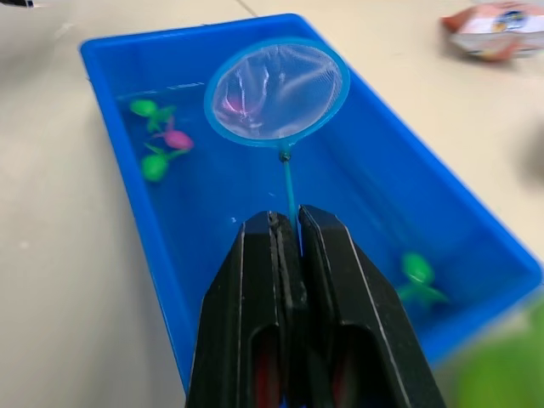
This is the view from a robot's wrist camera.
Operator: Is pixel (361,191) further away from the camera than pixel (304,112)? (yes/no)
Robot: Yes.
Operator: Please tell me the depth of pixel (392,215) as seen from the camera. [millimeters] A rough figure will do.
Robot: That's 261 millimeters.
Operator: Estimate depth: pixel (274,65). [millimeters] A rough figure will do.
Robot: Depth: 185 millimeters.
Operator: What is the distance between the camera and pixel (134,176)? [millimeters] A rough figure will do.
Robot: 195 millimeters, roughly.
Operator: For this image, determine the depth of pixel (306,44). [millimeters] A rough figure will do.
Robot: Somewhere near 184 millimeters.
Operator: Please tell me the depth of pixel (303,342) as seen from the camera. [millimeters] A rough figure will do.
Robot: 62 millimeters.
